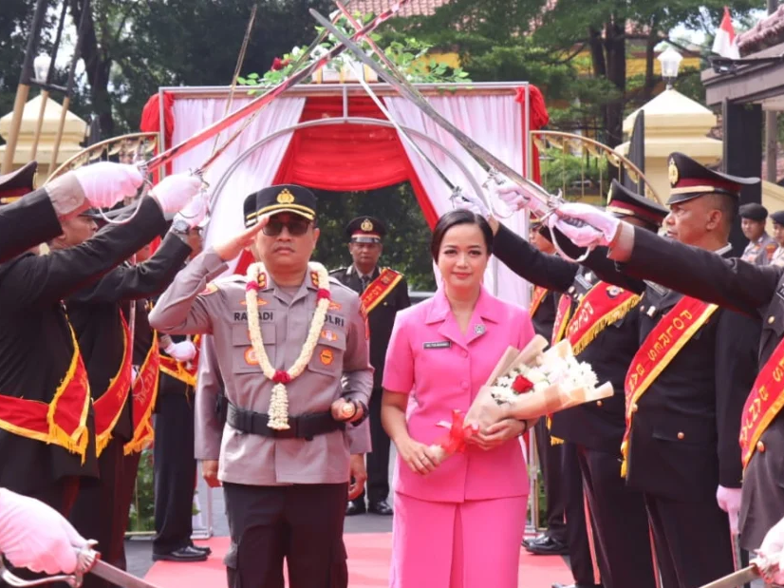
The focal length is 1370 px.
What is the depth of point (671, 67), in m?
12.24
